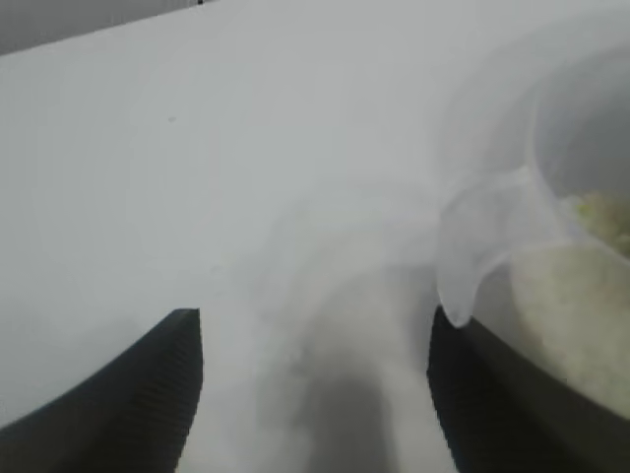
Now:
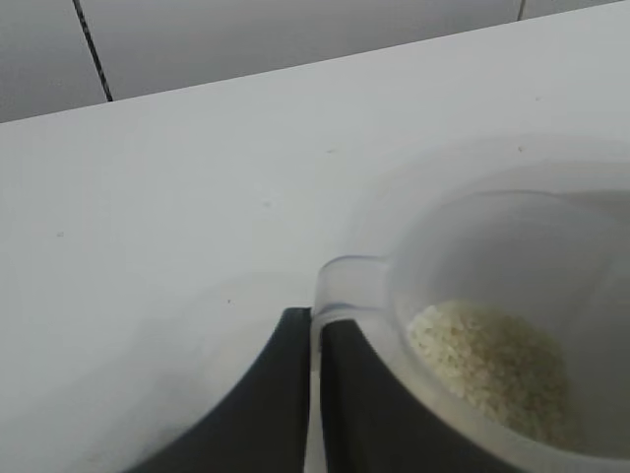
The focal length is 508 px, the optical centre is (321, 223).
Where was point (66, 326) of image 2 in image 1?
[190, 207]
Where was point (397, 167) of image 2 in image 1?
[507, 56]
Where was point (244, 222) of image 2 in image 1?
[348, 115]
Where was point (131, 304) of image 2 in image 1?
[246, 189]
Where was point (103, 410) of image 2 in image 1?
[229, 275]
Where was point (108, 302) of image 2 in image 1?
[225, 187]
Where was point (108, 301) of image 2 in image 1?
[225, 186]
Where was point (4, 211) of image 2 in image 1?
[126, 112]
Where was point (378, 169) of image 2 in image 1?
[486, 60]
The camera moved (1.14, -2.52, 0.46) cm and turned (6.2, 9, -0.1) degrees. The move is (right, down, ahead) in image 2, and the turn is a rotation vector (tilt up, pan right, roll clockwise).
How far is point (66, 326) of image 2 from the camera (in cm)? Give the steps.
Match in image 1: (190, 207)
Lens distortion: small
With the camera's turn undone = (190, 207) rotated by (-6.2, -9, 0.1) degrees = (100, 262)
Shift in y = 262 - 326 = -64 px
Pixels from centre = 262 - 223 = 39 px
Depth = (focal length * move down - pixels from centre * move ahead) / shift = (508 * (-2.52) - 39 * 0.46) / (-64) = (-1280.16 - 17.94) / (-64) = -1298.1 / (-64) = 20.3 cm
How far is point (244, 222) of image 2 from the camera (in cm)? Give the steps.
Match in image 1: (348, 115)
Lens distortion: small
With the camera's turn undone = (348, 115) rotated by (-6.2, -9, 0.1) degrees = (268, 171)
Shift in y = 171 - 222 = -51 px
Pixels from centre = 171 - 223 = -52 px
Depth = (focal length * move down - pixels from centre * move ahead) / shift = (508 * (-2.52) - (-52) * 0.46) / (-51) = (-1280.16 - (-23.92)) / (-51) = -1256.24 / (-51) = 24.6 cm
